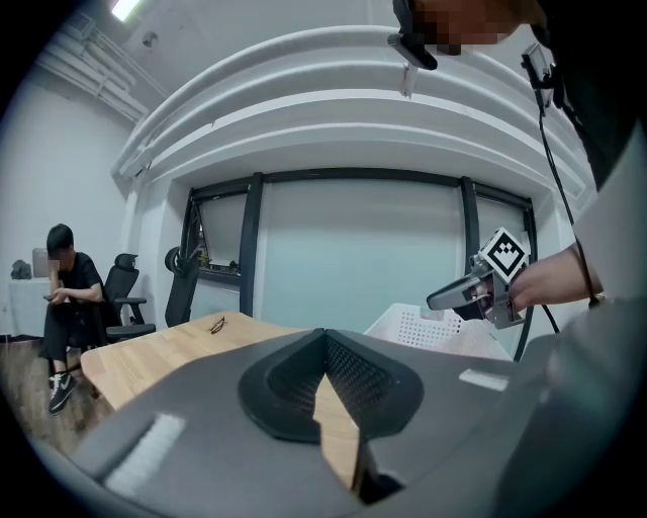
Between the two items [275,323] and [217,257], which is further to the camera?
[217,257]

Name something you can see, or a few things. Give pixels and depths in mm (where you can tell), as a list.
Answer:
- basket (413,326): 443 mm
- seated person (66,293)

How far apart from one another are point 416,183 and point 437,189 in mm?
188

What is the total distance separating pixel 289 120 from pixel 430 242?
133.1 centimetres

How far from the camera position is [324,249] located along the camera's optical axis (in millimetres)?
1138

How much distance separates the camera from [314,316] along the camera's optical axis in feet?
3.70

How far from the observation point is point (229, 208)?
1.36 m

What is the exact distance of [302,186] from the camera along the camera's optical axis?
1.19 metres

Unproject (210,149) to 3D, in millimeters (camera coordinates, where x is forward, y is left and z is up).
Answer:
(1004, 1000, 958)

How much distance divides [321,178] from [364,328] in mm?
1207

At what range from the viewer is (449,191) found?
0.98 metres

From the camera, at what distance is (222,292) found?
1.29m

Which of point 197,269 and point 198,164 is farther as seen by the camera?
point 198,164

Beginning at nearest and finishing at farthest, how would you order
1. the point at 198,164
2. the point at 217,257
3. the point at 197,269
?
1. the point at 197,269
2. the point at 198,164
3. the point at 217,257

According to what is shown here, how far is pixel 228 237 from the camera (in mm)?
1417

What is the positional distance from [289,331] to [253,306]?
2.135 ft

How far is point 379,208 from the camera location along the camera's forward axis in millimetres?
1078

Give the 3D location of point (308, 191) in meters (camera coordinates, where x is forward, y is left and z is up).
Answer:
(1.178, 0.118, 0.528)
